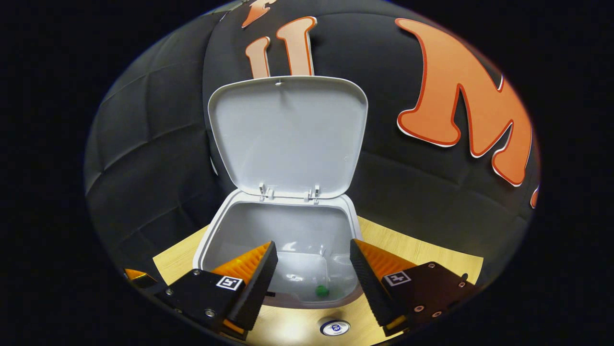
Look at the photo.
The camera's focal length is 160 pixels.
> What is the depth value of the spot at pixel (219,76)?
The z-distance from the camera to the spot at pixel (219,76) is 0.326 m.
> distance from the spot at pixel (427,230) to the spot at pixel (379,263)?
Between the spot at pixel (427,230) and the spot at pixel (379,263), the distance is 0.429 m.
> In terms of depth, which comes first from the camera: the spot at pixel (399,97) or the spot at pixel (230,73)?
Of the two, the spot at pixel (399,97) and the spot at pixel (230,73), the one nearest the camera is the spot at pixel (399,97).
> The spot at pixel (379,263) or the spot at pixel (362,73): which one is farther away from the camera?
Between the spot at pixel (362,73) and the spot at pixel (379,263), the one that lies farther from the camera is the spot at pixel (362,73).
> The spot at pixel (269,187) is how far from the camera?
The spot at pixel (269,187) appears at a camera distance of 0.256 m.
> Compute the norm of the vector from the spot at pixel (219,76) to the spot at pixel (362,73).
The estimated distance from the spot at pixel (362,73) to the spot at pixel (219,76) is 0.419 m.
